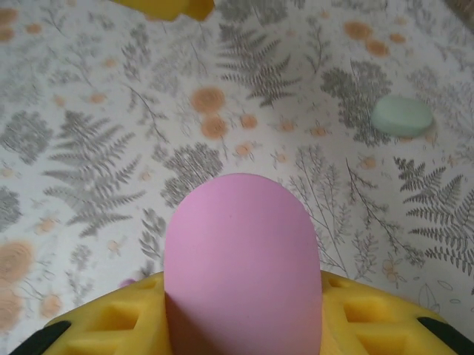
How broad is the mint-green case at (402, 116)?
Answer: ~0.060m
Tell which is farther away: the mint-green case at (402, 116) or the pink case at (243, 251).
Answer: The mint-green case
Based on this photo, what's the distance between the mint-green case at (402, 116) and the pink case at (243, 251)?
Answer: ~0.299m
